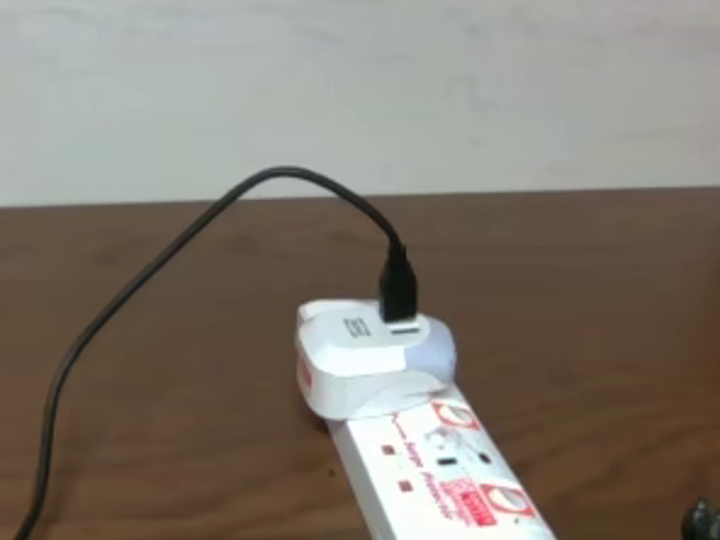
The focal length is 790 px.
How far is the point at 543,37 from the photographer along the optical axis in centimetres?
63.3

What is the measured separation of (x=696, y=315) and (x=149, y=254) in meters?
0.355

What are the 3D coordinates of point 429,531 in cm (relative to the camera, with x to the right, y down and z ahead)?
(2.5, 9.8, 29.5)

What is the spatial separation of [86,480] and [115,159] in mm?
309

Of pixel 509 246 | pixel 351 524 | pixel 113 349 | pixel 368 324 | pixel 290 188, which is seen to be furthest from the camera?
pixel 290 188

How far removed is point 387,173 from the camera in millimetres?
647

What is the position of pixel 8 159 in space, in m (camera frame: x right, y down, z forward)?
(-0.256, -0.081, 0.553)

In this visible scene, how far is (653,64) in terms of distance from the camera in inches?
26.33

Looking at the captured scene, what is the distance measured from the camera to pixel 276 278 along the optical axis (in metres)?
0.512

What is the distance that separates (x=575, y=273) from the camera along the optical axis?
56.0cm

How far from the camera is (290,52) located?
58.1 cm

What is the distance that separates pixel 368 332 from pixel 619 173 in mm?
429

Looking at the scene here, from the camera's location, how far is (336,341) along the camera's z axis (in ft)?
1.139

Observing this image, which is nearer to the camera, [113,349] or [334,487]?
[334,487]

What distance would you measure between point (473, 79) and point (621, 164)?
16.2cm

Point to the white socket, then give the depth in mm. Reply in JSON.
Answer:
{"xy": [441, 485], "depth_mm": 316}

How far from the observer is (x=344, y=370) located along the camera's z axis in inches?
13.41

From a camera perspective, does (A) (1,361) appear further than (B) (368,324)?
Yes

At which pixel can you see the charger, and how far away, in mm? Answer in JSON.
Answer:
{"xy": [47, 434], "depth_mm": 347}
